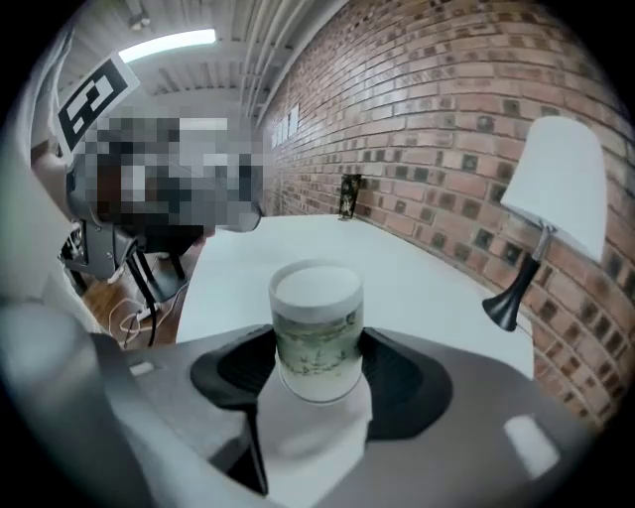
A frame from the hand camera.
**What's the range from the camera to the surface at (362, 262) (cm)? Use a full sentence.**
The range from the camera to the surface at (362, 262) is 34.6 cm.

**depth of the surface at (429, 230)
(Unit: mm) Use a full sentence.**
In camera coordinates, the surface at (429, 230) has a depth of 416 mm.

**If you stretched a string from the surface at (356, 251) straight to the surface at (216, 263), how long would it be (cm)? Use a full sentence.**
In the real scene, the surface at (356, 251) and the surface at (216, 263) are separated by 33.7 cm, point to point.

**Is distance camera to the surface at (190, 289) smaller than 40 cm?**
Yes

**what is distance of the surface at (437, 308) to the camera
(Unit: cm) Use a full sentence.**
The surface at (437, 308) sits 22.3 cm from the camera.

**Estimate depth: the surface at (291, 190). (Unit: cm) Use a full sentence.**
The range from the camera to the surface at (291, 190) is 149.5 cm.

